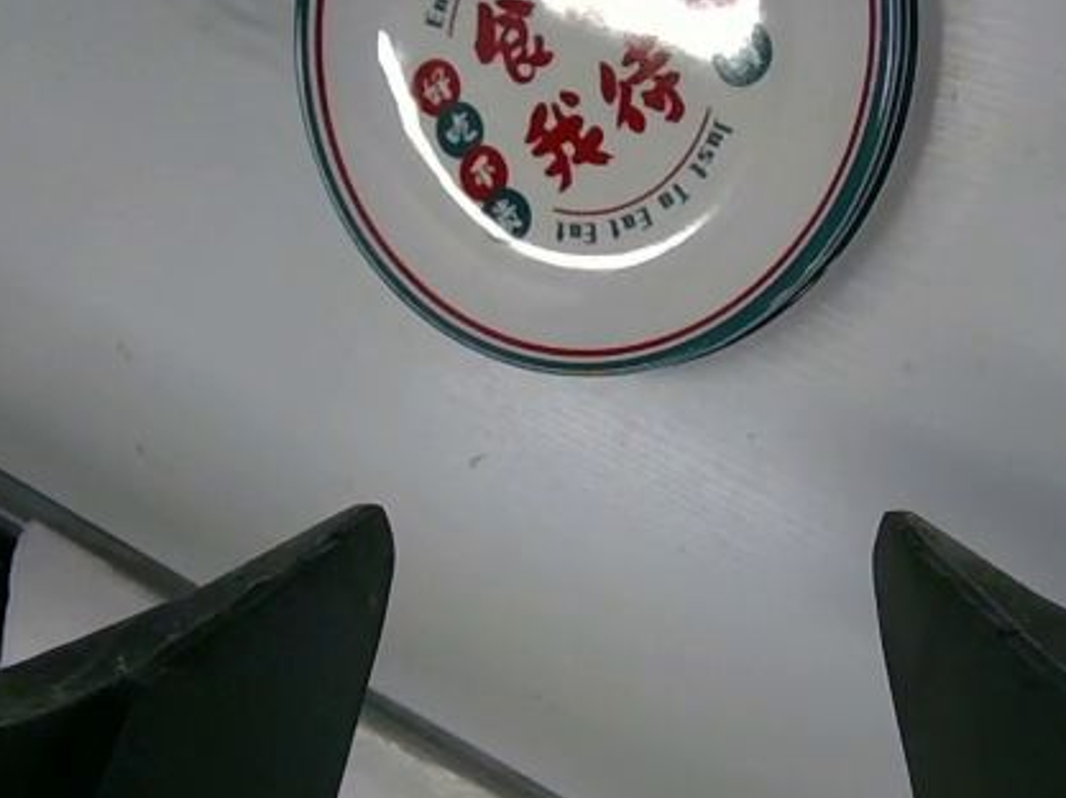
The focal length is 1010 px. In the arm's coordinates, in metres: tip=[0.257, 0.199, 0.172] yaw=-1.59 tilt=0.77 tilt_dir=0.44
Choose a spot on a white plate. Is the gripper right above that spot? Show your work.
White plate: at (607, 39)
Going straight down, the gripper lands at: (861, 371)
Error right in the image ≈ -0.070 m
Error up in the image ≈ 0.092 m
Image right, in the arm's axes = (cos(yaw), sin(yaw)) = (cos(-1.59), sin(-1.59)) = (-0.019, -1.000)
Image up, in the arm's axes = (-sin(yaw), cos(yaw)) = (1.000, -0.019)
Move = error right × image right + error up × image up = -0.070 × (-0.019, -1.000) + 0.092 × (1.000, -0.019) = (0.093, 0.068) m
New position = tip + move = (0.257, 0.199) + (0.093, 0.068) = (0.350, 0.267) m
Distance to move = √(0.093² + 0.068²) = 0.115 m
Lined up (within 0.02 m)? 0.115 ≥ 0.02, so no
